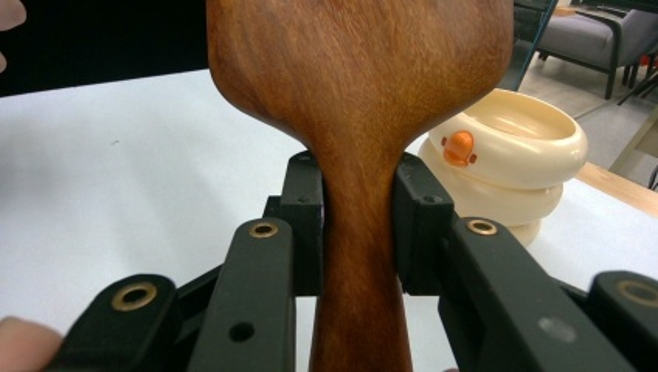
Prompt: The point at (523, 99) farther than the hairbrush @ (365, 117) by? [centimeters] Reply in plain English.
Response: Roughly 17.2 cm.

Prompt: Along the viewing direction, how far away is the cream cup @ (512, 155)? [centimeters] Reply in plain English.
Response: Roughly 19.6 cm.

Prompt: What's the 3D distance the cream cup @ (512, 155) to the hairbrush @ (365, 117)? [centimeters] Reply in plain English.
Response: Estimated: 15.5 cm.

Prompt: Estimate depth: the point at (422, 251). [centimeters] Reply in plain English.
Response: Roughly 7.5 cm from the viewpoint.

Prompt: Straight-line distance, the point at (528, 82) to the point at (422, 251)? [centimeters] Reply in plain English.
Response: 337.0 cm or so.

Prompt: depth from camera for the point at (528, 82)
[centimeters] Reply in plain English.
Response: It's roughly 285.5 cm from the lens.

